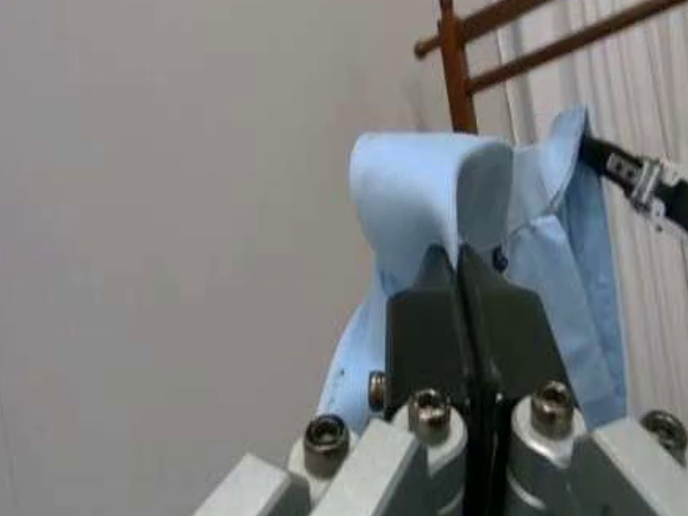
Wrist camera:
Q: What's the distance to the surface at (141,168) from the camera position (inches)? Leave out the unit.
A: 25.6
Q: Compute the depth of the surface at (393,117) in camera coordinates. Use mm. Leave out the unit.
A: 975
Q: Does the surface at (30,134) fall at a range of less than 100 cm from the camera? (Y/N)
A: Y
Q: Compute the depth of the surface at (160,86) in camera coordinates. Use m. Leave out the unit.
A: 0.685
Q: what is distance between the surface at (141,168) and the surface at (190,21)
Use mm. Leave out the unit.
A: 180
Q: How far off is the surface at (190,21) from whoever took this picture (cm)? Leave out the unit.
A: 72.7
